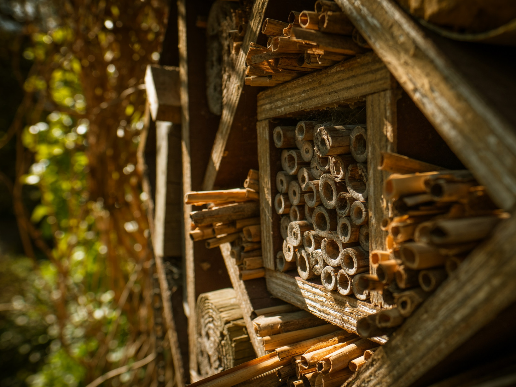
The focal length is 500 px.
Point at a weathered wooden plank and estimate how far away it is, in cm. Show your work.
Location: (375, 145)
Edge pixels: (373, 270), (383, 91)
Apparent size = √((383 − 373)² + (270 − 91)²) = 179 px
Real size ≈ 14.9 cm
Depth = focal length × real size / apparent size = 500 × 14.9 / 179 = 41.6 cm
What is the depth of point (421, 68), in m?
0.330
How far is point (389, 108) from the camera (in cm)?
39.6
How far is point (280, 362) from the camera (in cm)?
50.8
